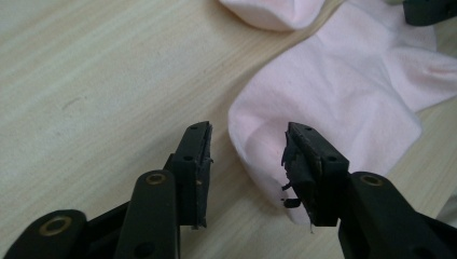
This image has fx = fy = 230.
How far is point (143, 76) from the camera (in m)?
0.122
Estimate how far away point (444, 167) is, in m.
0.150
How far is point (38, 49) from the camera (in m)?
0.114
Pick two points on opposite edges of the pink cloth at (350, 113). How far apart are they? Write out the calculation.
True size ~ 8.0 cm
Endpoints: (296, 45), (392, 165)
Size in pixels = sqrt((392 - 296)**2 + (165 - 45)**2) = 154 px
